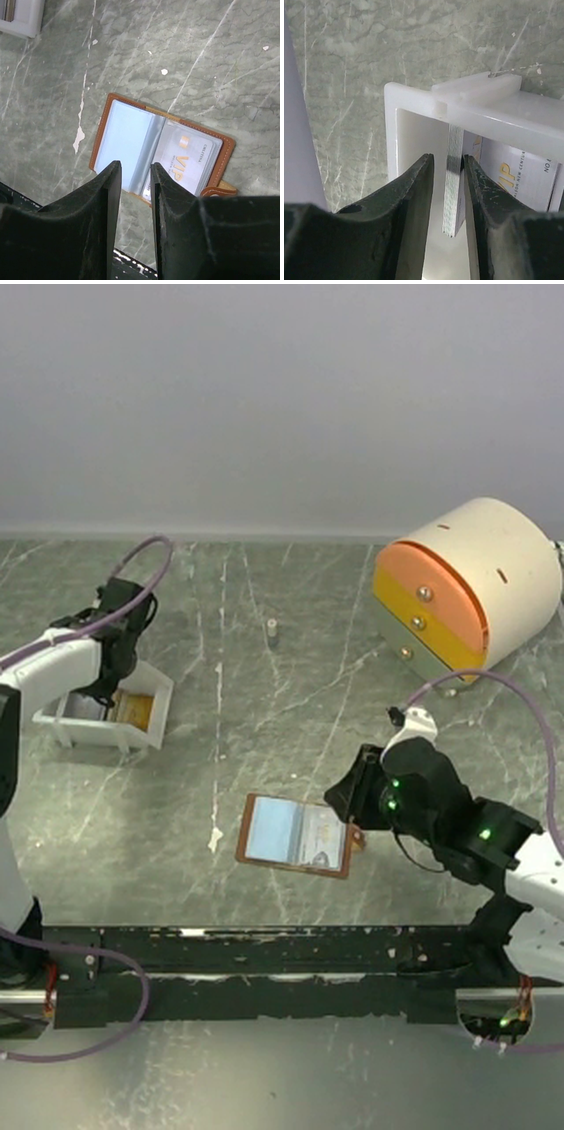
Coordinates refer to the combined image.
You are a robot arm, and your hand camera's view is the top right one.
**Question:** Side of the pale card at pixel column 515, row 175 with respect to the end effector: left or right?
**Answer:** right

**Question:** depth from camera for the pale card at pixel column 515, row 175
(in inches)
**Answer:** 6.7 in

